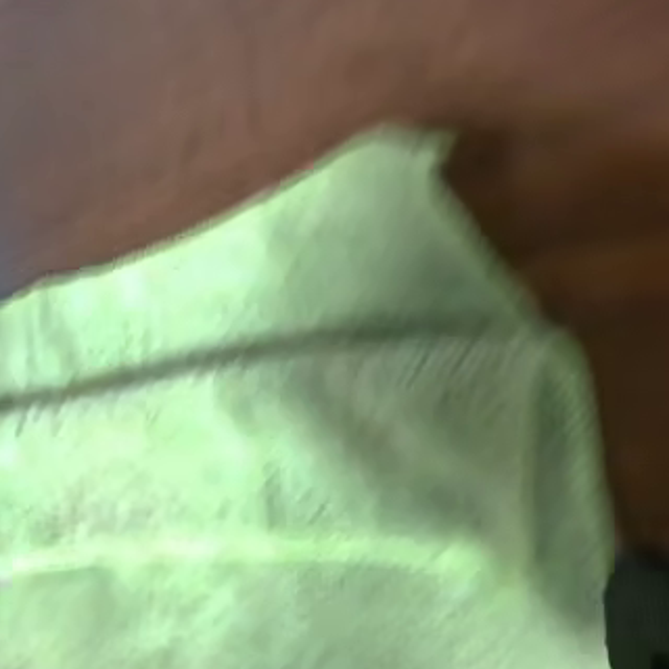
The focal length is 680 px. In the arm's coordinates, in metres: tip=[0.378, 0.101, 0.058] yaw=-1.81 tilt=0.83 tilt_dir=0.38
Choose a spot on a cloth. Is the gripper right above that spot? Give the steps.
Cloth: pixel (241, 452)
Spot straight below the gripper: (433, 556)
Offset right in the picture ≈ -0.046 m
Offset up in the picture ≈ 0.024 m
Picture right, in the arm's axes = (cos(yaw), sin(yaw)) = (cos(-1.81), sin(-1.81)) = (-0.237, -0.972)
Picture up, in the arm's axes = (-sin(yaw), cos(yaw)) = (0.972, -0.237)
Move = offset right × picture right + offset up × picture up = -0.046 × (-0.237, -0.972) + 0.024 × (0.972, -0.237) = (0.034, 0.039) m
Goal = tip + move = (0.378, 0.101) + (0.034, 0.039) = (0.412, 0.140) m
Distance to move = √(0.034² + 0.039²) = 0.052 m
Lined up (within 0.02 m)? 0.052 ≥ 0.02, so no
